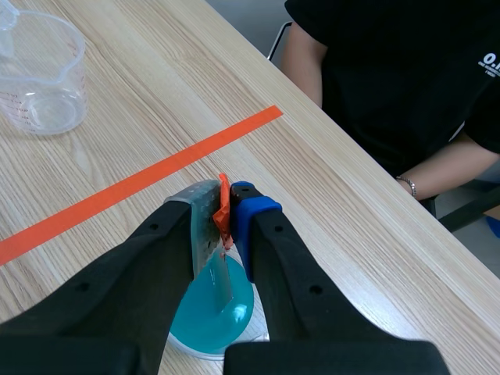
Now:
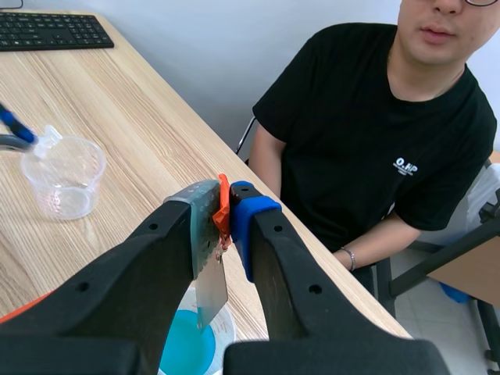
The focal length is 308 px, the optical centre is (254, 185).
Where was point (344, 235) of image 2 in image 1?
[400, 162]
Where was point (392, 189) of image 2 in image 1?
[471, 99]
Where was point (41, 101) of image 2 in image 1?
out of view
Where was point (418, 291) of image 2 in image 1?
[462, 231]
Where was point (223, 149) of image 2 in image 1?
[251, 52]
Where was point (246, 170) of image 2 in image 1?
[280, 77]
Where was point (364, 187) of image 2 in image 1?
[433, 98]
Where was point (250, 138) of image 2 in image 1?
[280, 53]
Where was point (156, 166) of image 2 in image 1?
[164, 70]
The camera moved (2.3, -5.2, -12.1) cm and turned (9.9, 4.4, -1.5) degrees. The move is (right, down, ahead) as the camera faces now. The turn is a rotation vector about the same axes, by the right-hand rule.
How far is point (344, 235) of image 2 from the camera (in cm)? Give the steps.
Match in image 1: (400, 162)
Lens distortion: small
Corrected for the turn = (400, 162) rotated by (-9.9, -4.4, 1.5) degrees = (372, 219)
Parallax in x = 372 − 344 = 28 px
Pixels from centre = 372 − 254 = 118 px
Depth = (focal length × move right − pixels from centre × move ahead) / parallax = (308 × 2.3 − 118 × (-12.1)) / 28 = (708.4 − (-1427.8)) / 28 = 2136.2 / 28 = 76.3 cm
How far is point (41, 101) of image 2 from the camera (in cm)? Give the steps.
Match in image 1: out of view, so can't triangulate
Depth ≈ 54.0 cm
